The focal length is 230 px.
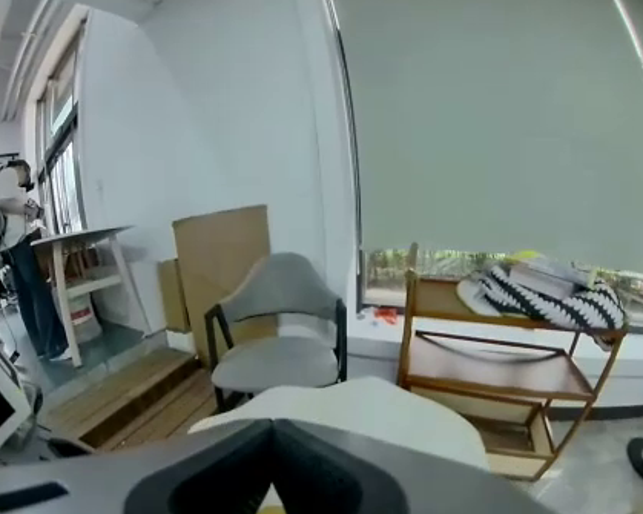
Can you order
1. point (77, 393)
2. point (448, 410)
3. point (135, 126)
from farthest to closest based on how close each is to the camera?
point (135, 126), point (77, 393), point (448, 410)

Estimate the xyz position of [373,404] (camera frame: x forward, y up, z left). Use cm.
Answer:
(53.5, -37.5, -15.2)

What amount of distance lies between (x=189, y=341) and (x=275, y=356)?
838 mm

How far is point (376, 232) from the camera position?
45.06 inches

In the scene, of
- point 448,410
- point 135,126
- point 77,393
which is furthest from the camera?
point 135,126

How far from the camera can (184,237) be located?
1.181 metres

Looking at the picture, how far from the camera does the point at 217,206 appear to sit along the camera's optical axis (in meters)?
1.142

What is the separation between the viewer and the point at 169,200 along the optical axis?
123.8cm

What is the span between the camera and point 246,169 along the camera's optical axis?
1.067 m

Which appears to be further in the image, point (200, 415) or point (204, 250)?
point (204, 250)

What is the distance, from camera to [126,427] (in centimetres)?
63.5

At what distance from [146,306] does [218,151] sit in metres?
1.071

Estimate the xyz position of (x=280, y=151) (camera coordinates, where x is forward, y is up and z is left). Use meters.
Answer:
(1.010, 0.472, 0.167)

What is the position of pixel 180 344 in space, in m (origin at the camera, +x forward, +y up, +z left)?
(1.263, -0.554, 0.923)

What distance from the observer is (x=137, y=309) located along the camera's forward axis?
117.9 cm

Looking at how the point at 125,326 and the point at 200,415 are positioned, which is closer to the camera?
the point at 200,415

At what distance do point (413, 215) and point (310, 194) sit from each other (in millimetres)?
474

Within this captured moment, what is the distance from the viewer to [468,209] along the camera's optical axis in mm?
1009

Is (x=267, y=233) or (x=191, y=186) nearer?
(x=267, y=233)

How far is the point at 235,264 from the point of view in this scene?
43.81 inches

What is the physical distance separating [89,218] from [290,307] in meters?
2.285

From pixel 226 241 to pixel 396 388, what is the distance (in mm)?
980

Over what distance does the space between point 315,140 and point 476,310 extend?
33.14 inches
